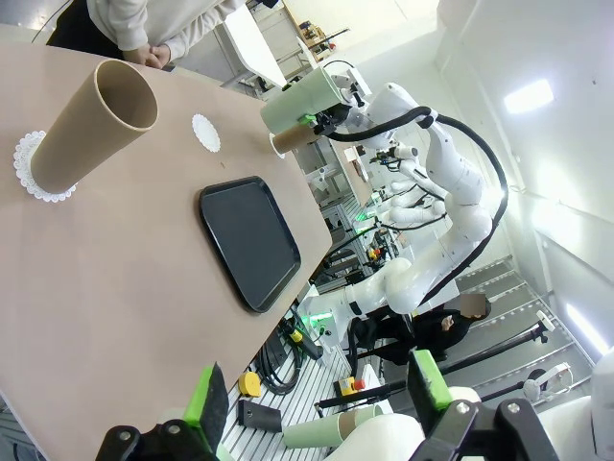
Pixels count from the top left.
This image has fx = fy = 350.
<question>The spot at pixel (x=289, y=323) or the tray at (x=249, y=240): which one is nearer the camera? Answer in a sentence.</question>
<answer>Of the spot at pixel (x=289, y=323) and the tray at (x=249, y=240), the lower depth value goes to the tray at (x=249, y=240).</answer>
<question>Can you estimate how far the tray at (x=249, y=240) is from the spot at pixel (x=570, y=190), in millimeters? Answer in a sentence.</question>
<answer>The distance of the spot at pixel (x=570, y=190) from the tray at (x=249, y=240) is about 3356 millimeters.</answer>
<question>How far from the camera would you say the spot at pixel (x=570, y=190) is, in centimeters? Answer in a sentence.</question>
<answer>The distance between the lens and the spot at pixel (x=570, y=190) is 267.0 centimeters.</answer>
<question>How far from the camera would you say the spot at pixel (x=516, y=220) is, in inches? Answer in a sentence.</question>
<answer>Relative to the camera, the spot at pixel (x=516, y=220) sits at a depth of 168.4 inches.</answer>
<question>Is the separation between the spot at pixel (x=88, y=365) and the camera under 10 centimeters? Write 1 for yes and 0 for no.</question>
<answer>0</answer>
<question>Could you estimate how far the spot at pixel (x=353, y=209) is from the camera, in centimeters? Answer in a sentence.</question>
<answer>From the lens, the spot at pixel (x=353, y=209) is about 295.9 centimeters away.</answer>
